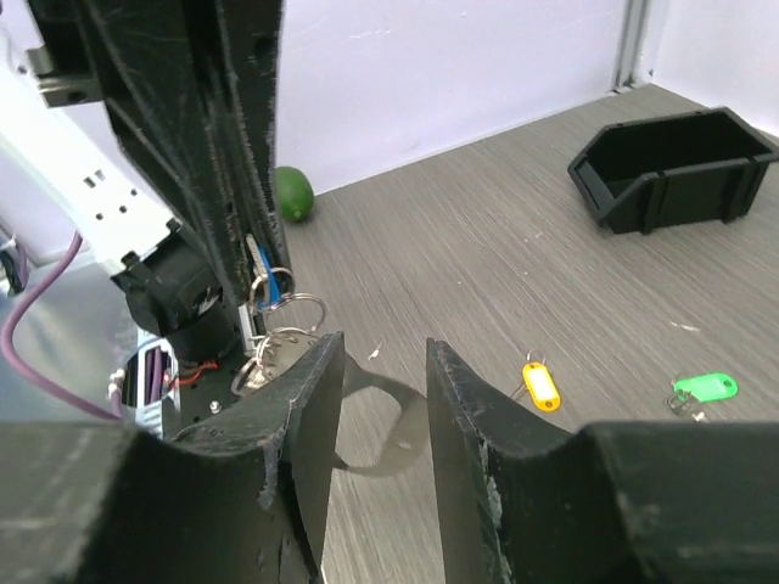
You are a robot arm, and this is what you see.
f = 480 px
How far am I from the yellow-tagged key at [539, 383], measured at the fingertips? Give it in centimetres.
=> 30.2 centimetres in a straight line.
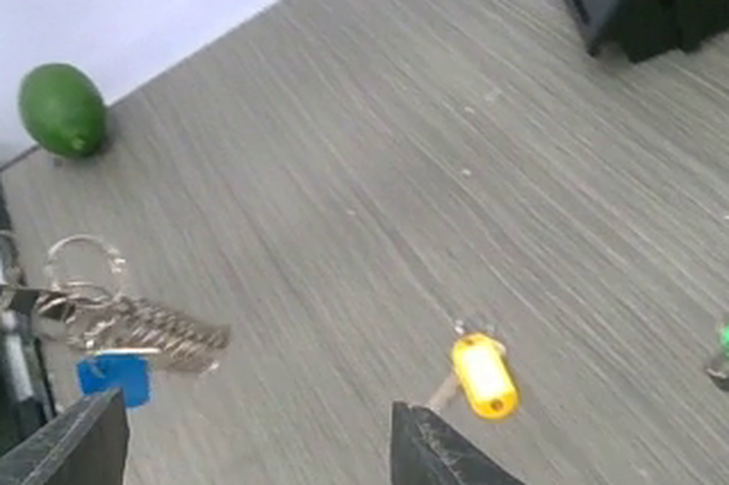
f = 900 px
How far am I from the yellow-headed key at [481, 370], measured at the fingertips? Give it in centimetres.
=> 30.5 centimetres in a straight line.
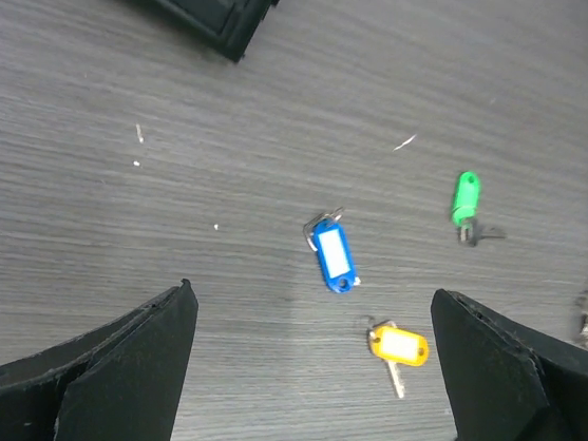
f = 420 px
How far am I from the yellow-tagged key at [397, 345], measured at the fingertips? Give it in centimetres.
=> 15.0 centimetres in a straight line.
